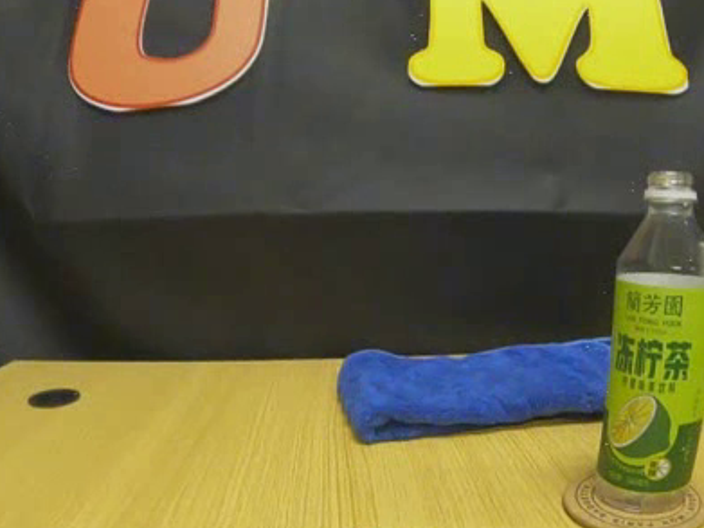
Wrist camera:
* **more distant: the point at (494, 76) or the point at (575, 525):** point at (494, 76)
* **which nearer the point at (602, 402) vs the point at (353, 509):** point at (353, 509)
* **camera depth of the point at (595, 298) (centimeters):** 62.8
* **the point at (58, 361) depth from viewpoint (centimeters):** 68.0
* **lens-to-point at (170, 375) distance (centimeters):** 60.6
